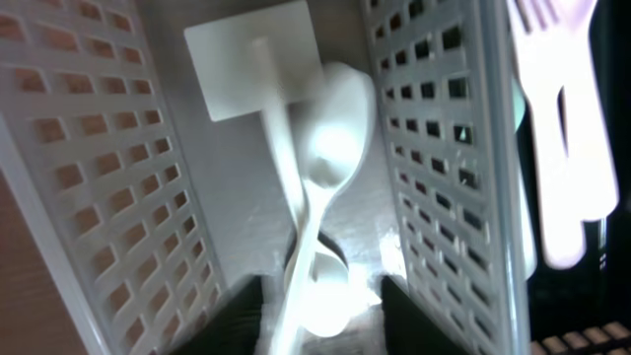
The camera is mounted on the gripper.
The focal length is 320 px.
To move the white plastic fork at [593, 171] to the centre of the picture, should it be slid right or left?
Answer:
left
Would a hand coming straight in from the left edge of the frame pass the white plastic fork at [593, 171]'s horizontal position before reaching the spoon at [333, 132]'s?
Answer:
no
